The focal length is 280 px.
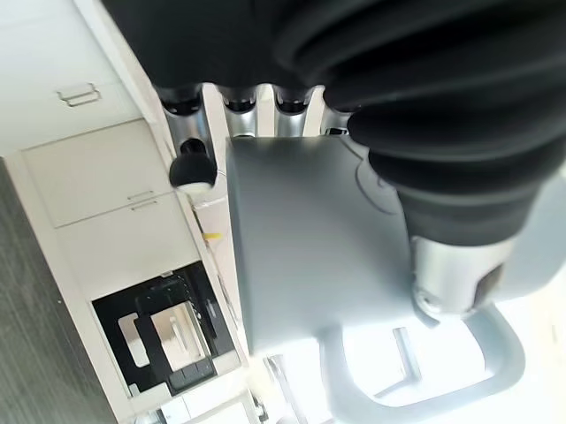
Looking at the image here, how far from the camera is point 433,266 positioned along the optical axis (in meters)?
0.072

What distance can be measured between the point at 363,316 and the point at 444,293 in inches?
0.96

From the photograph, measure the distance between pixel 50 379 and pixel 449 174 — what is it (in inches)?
65.76

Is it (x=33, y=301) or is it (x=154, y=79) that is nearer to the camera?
(x=154, y=79)

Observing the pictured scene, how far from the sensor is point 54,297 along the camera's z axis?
52.79 inches

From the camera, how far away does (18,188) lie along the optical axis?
1.310 meters

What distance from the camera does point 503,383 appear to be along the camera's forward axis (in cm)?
8.3

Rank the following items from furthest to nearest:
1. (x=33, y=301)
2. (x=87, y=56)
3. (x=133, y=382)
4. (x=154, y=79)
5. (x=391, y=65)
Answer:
(x=133, y=382), (x=33, y=301), (x=87, y=56), (x=154, y=79), (x=391, y=65)

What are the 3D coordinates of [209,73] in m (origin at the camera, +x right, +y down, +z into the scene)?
(-0.021, -0.041, 0.073)

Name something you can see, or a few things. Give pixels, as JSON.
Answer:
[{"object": "mug", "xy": [309, 248]}]

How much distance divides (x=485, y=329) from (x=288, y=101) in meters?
0.115

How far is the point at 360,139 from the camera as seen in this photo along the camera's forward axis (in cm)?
6.5

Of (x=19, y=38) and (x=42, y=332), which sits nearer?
(x=19, y=38)

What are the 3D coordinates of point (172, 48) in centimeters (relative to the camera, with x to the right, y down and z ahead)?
(-2.8, -4.3, 6.5)

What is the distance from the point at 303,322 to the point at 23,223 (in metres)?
1.702

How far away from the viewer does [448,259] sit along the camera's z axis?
0.067 meters

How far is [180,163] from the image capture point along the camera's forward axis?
0.116 m

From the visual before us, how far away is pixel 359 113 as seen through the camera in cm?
6.1
